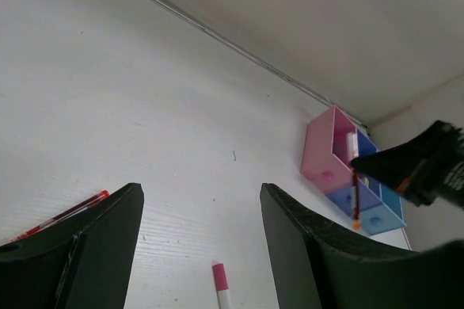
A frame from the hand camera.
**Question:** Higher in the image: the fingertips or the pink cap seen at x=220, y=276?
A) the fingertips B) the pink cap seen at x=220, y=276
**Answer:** A) the fingertips

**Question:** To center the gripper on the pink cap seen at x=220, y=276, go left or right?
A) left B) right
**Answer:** B) right

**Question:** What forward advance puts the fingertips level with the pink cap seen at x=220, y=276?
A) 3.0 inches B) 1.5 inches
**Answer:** B) 1.5 inches

